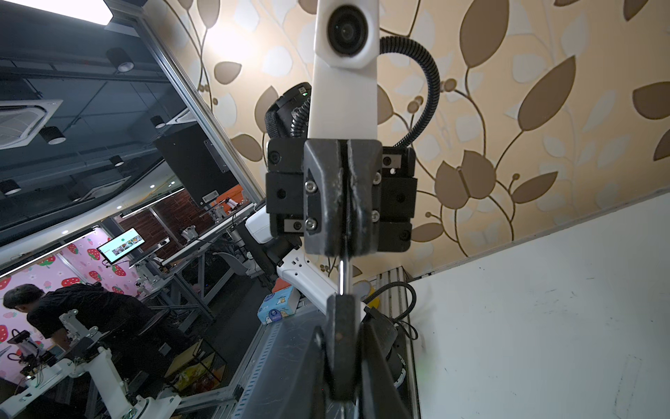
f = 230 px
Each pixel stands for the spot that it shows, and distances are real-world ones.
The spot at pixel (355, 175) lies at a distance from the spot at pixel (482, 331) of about 52 cm.
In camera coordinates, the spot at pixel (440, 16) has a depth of 51 cm.
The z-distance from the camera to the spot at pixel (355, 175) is 11 cm.
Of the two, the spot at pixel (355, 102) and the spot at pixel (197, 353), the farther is the spot at pixel (197, 353).
